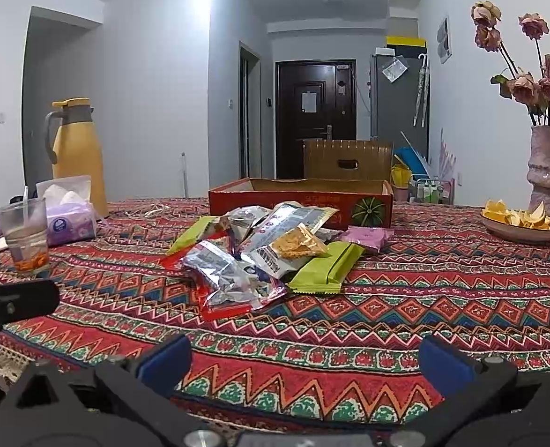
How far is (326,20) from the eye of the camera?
168.92 inches

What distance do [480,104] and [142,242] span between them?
1720mm

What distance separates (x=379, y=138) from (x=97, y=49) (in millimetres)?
3173

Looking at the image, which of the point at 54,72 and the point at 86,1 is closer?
the point at 86,1

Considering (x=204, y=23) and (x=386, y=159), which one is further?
(x=204, y=23)

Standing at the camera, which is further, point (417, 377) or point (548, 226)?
point (548, 226)

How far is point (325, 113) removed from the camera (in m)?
4.89

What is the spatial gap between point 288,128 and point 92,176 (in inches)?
178.44

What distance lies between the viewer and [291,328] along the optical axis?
0.29m

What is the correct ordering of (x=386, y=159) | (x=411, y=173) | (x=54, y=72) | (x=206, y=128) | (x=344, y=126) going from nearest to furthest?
(x=386, y=159) < (x=411, y=173) < (x=206, y=128) < (x=54, y=72) < (x=344, y=126)

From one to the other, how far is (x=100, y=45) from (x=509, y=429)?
4199mm

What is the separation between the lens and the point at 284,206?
20.72 inches

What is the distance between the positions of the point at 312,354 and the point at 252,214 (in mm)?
311

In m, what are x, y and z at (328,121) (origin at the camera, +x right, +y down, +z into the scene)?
(0.750, -1.496, 4.907)

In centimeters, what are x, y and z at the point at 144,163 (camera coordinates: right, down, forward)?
(-130.2, -60.9, 328.1)

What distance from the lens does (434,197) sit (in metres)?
2.07

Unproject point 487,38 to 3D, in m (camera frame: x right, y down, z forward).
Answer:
(0.476, -0.449, 0.617)

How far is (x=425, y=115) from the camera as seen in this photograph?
298.0 cm

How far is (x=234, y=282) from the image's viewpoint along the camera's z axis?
0.34 m

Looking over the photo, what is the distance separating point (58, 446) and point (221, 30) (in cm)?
367.1

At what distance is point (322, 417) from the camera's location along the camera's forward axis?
0.602 feet

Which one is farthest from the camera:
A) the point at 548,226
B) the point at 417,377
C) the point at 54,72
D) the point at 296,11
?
the point at 296,11

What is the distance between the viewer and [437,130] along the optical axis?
8.569ft
